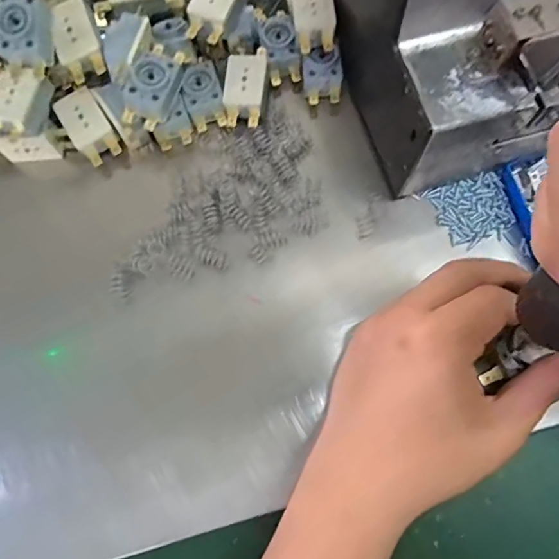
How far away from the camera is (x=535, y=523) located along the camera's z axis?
304mm

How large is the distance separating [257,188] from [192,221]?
48 millimetres

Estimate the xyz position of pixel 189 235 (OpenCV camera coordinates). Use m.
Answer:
(-0.058, -0.028, 0.294)

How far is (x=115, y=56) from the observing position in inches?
11.47

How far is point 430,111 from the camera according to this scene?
0.229 m

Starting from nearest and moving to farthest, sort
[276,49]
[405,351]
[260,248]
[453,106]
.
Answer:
[405,351]
[453,106]
[260,248]
[276,49]

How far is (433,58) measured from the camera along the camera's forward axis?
237 mm

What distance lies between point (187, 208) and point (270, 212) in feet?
0.178

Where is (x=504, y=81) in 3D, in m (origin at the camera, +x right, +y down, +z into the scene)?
(0.114, -0.101, 0.233)

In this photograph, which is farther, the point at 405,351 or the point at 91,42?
the point at 91,42

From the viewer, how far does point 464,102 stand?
230 mm

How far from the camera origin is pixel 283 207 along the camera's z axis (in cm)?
29.8

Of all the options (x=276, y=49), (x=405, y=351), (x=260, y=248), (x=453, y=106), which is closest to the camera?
(x=405, y=351)

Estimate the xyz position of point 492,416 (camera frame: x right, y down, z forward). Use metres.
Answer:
(0.097, 0.062, 0.208)

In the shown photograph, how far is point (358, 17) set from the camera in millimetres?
302

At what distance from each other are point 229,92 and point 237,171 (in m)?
0.053

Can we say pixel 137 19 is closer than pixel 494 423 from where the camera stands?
No

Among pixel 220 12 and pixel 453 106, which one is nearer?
pixel 453 106

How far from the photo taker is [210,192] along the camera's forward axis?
0.301 metres

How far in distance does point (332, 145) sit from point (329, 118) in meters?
0.020

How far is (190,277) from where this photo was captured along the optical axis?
0.944 feet

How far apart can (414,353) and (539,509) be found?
0.197 metres

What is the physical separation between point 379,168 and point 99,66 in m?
0.194
